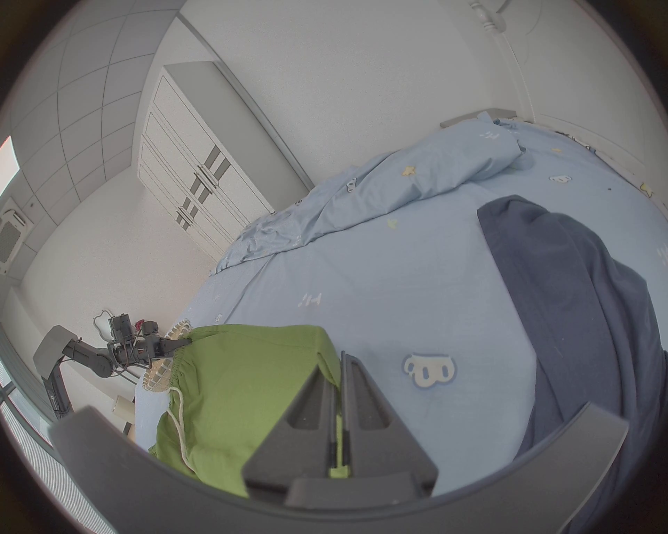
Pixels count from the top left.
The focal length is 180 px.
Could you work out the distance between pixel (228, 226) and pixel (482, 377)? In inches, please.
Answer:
About 73.4 in.
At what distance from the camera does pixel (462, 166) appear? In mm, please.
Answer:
About 293 mm.
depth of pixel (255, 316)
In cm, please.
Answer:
About 39.5 cm.
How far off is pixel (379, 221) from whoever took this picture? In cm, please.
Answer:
About 39.9 cm.
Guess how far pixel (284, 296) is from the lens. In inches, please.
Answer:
About 15.2 in.
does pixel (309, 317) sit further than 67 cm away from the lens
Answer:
No.
